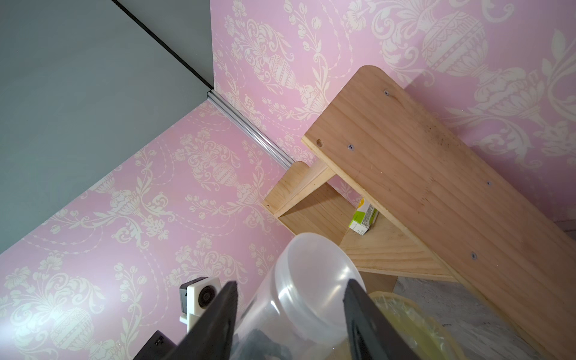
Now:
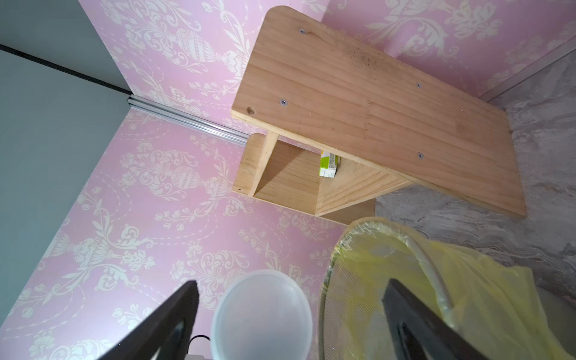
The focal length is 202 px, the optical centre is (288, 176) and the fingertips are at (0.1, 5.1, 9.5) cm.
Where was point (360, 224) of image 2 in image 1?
[386, 298]
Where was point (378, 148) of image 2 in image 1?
[429, 228]
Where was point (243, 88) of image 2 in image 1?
[319, 121]
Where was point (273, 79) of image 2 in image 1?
[348, 123]
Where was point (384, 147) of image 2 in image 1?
[436, 229]
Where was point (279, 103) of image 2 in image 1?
[346, 146]
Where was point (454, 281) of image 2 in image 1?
out of view
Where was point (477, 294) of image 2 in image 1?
out of view
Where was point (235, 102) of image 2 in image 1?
[309, 131]
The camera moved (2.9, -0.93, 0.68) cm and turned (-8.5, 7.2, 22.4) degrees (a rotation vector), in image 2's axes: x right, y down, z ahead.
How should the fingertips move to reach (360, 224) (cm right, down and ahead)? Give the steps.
Same point in image 1: (386, 298)
Lens distortion: small, but non-square pixels can throw off triangulation
Depth by eye ≈ 28.7 cm
Right of the camera ≈ 10.3 cm
Down from the camera ≈ 6.3 cm
From the fingertips = (right, down, depth) - fingertips = (10.3, 6.3, 28.7) - (0.1, 5.1, 9.5) = (10.2, 1.2, 19.2) cm
Between the fingers? no
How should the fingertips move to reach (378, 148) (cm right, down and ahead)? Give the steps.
Same point in image 1: (429, 228)
Lens distortion: small
Corrected for the turn = (429, 228) rotated by (8.5, -7.2, -22.4) degrees = (396, 147)
Parallax in x = 396 - 378 = 18 px
Pixels from centre = 396 - 288 = 108 px
Depth = (focal length · move right - pixels from centre · move ahead) / parallax = (202 · 2.9 - 108 · 0.68) / 18 = (585.8 - 73.44) / 18 = 512.36 / 18 = 28.5 cm
Right of the camera ≈ 12.7 cm
Down from the camera ≈ -3.6 cm
From the fingertips = (right, down, depth) - fingertips = (12.7, -3.6, 28.5) - (0.1, 5.1, 9.5) = (12.6, -8.7, 19.0) cm
Between the fingers? no
